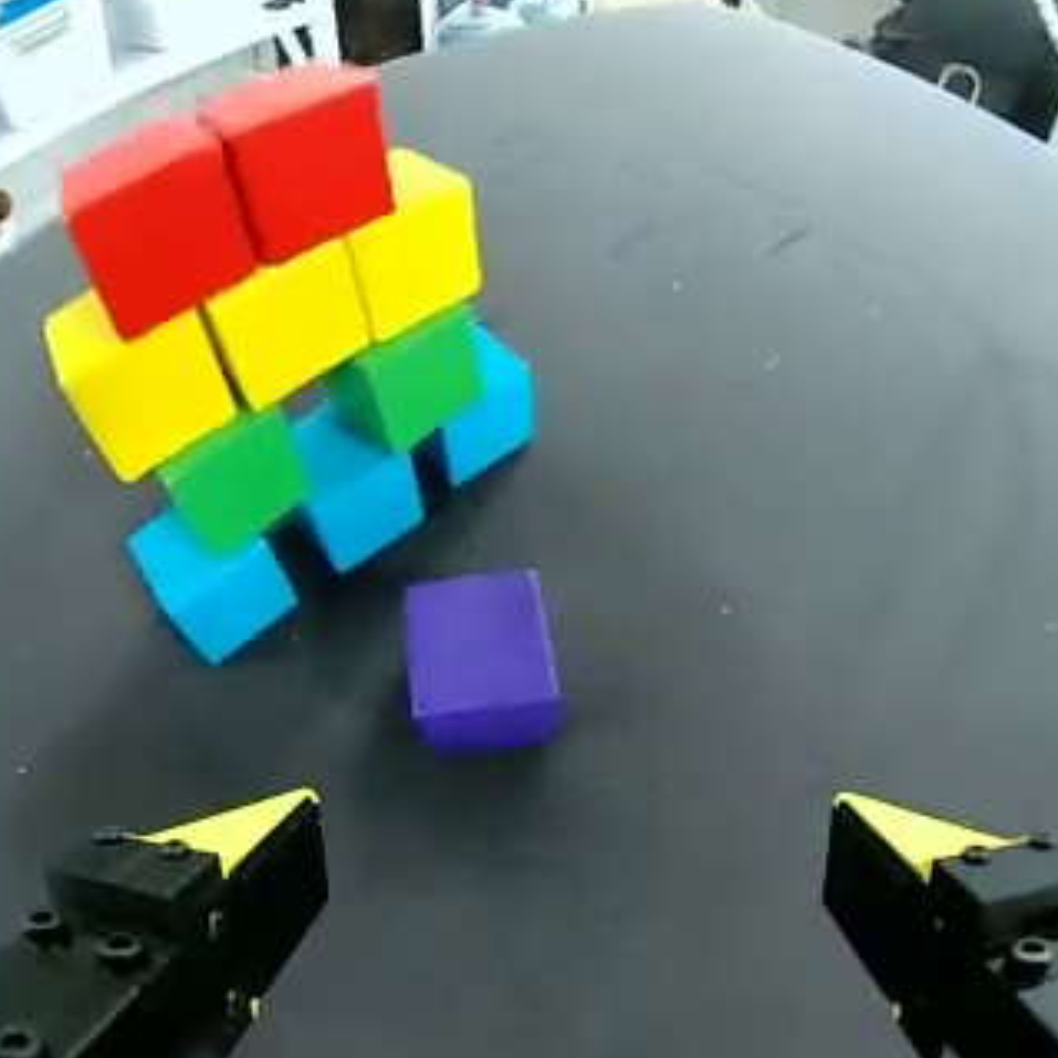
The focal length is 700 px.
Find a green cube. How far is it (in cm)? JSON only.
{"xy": [396, 393], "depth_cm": 15.5}
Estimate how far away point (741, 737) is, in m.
0.17
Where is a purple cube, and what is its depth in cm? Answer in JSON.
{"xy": [485, 691], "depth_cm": 13.8}
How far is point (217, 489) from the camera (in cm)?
13.7
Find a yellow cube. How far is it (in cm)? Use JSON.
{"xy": [147, 393], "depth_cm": 11.4}
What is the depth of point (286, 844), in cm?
8.9
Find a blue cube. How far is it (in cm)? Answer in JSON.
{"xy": [233, 598], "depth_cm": 15.6}
